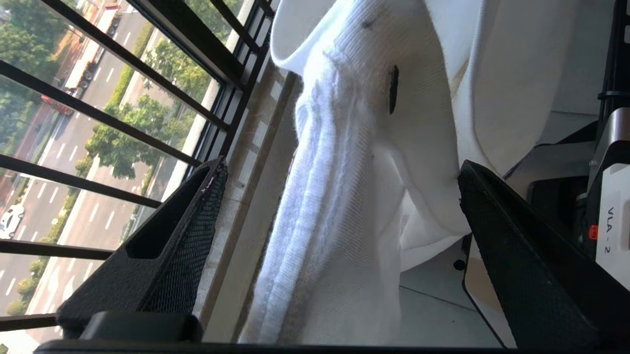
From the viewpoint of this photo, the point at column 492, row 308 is 58.8 cm away.
